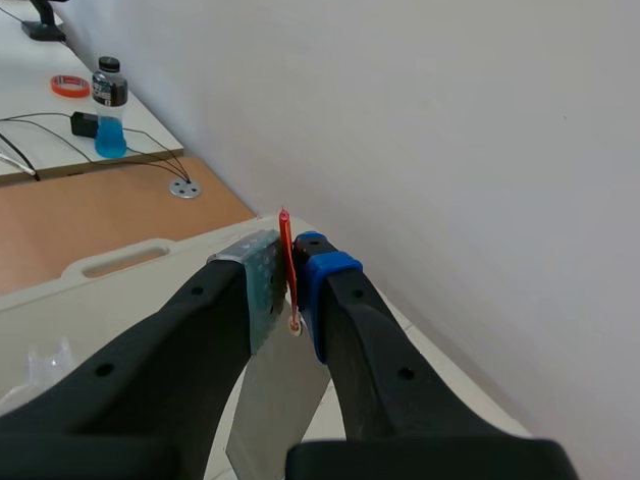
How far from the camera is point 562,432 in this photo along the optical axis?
585 mm

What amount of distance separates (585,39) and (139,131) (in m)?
0.985

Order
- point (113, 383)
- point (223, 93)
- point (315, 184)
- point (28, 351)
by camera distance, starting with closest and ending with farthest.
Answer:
point (113, 383) < point (28, 351) < point (315, 184) < point (223, 93)

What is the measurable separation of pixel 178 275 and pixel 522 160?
0.464 m

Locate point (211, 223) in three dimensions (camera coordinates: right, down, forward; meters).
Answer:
(-0.243, -0.037, 0.901)

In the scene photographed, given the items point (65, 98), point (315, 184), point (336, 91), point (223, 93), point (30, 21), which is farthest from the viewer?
point (30, 21)

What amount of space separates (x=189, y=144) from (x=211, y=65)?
240 mm

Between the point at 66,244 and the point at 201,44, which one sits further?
the point at 201,44

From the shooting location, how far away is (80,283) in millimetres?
441

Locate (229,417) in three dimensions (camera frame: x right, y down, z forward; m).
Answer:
(-0.087, 0.172, 0.388)

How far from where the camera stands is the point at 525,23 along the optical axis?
466mm

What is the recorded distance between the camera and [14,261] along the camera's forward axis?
685 mm

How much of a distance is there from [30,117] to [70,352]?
82.4cm

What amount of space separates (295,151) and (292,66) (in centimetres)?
15.8

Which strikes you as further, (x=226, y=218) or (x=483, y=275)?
(x=226, y=218)

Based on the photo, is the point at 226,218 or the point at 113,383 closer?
the point at 113,383

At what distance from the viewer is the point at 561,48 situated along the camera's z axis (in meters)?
0.449

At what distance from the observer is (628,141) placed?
1.422 ft

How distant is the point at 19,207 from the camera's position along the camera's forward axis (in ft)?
2.519

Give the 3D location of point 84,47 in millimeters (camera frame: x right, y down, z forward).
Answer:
(-793, -648, 1335)

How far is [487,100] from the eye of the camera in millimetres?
522

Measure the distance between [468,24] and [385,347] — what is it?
0.562 m

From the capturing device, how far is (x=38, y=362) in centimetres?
37.4
